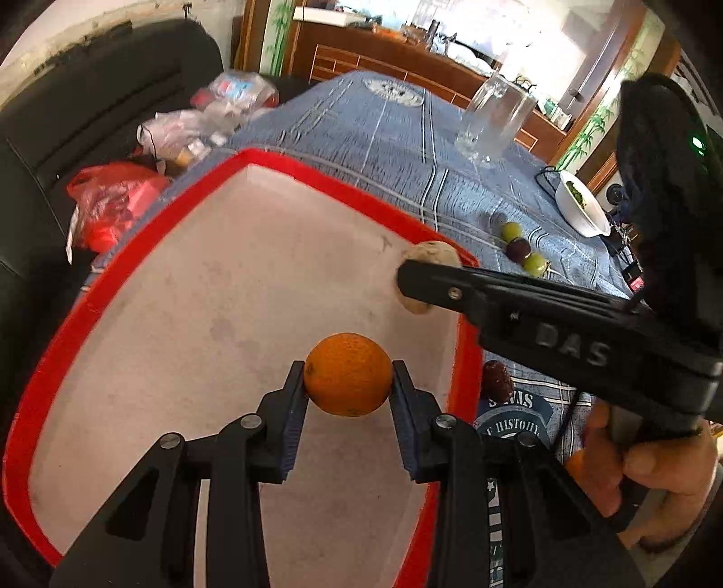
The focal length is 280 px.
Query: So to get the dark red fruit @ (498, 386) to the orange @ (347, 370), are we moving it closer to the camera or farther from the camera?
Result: Closer.
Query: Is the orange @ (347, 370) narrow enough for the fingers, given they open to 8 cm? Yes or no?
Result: Yes.
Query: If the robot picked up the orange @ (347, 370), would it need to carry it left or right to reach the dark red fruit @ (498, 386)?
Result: Right.
